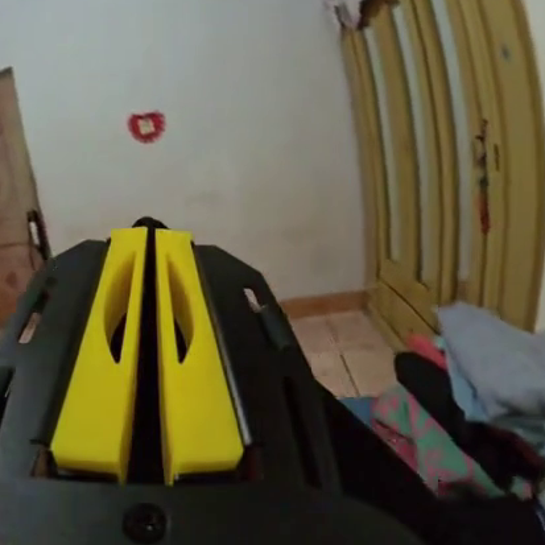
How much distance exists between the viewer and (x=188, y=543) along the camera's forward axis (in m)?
0.046

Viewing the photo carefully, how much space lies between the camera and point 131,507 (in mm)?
47

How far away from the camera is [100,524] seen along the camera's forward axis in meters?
0.043

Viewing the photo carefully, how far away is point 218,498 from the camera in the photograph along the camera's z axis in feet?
0.172

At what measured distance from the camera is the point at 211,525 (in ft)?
0.160

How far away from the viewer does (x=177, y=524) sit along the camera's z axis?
0.047 meters
